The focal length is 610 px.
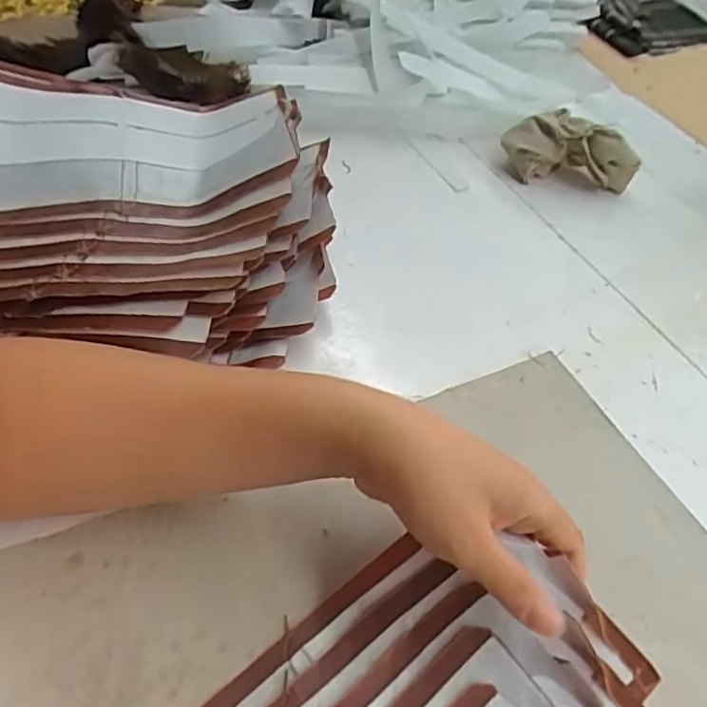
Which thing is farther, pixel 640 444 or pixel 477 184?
pixel 477 184

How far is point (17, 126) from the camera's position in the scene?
0.379m

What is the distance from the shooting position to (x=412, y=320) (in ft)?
1.475

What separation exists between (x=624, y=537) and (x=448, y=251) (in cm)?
23.6

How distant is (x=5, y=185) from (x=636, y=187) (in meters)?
0.478

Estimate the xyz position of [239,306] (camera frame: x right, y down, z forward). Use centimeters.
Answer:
(-6.7, -2.8, 36.2)

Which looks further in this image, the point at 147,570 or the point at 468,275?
the point at 468,275

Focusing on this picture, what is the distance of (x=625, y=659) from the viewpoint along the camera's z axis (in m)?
0.279

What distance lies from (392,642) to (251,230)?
0.770ft

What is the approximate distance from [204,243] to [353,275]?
0.142 meters

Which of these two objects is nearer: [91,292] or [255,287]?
[91,292]

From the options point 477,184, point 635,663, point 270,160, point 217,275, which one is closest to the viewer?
point 635,663

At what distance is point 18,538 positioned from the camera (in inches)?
12.27

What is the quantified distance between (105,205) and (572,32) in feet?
1.712

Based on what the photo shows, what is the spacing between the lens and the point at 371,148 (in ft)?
1.836

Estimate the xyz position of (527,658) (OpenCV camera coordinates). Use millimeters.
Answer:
(79, 138, 277)

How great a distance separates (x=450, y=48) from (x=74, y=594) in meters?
0.567

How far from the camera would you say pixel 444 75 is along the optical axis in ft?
1.883

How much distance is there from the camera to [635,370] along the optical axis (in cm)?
40.9

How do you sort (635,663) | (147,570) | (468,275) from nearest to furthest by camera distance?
(635,663), (147,570), (468,275)

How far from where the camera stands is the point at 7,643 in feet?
0.909

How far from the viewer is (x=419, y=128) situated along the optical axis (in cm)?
56.2

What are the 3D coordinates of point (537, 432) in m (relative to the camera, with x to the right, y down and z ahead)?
(0.109, 0.047, 0.364)
